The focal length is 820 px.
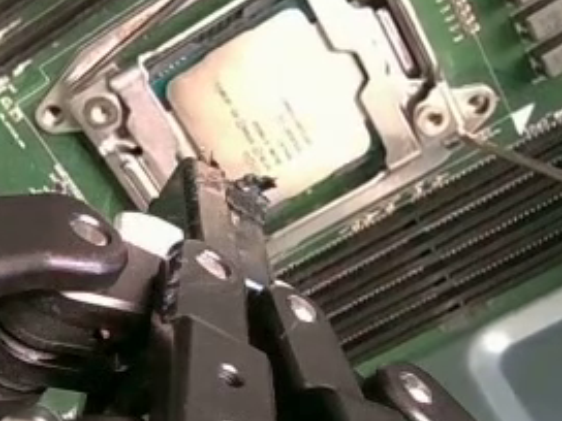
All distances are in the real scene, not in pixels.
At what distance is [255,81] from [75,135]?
0.160ft

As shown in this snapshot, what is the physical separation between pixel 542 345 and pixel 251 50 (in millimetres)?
118

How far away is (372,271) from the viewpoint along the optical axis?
0.770 ft

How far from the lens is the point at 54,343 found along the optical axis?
0.348ft

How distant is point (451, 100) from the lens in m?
0.216

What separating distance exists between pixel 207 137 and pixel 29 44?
4.9cm

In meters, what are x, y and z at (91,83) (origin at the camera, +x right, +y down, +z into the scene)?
(-0.047, -0.032, 0.202)

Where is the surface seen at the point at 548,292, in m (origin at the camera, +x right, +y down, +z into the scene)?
(0.076, 0.024, 0.249)

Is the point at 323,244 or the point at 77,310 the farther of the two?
the point at 323,244

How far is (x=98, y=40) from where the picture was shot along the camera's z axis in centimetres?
20.1

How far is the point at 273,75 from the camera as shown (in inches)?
8.00

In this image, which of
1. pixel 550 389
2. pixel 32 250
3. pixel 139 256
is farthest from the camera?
pixel 550 389

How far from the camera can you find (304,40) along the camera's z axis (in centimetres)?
20.2

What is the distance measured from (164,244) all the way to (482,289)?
5.39 inches

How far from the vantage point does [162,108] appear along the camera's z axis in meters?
0.204

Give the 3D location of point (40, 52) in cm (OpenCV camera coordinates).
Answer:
(-6.0, -4.0, 20.0)

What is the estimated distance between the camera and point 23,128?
207mm

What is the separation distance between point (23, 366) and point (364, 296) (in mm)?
144

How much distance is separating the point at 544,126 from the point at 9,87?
0.457ft

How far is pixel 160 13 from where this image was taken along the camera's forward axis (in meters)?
0.198

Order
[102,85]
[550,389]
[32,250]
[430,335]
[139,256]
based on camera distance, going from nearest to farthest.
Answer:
[32,250] < [139,256] < [102,85] < [550,389] < [430,335]

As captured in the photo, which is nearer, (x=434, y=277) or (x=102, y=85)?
(x=102, y=85)

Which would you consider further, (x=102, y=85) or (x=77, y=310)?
(x=102, y=85)
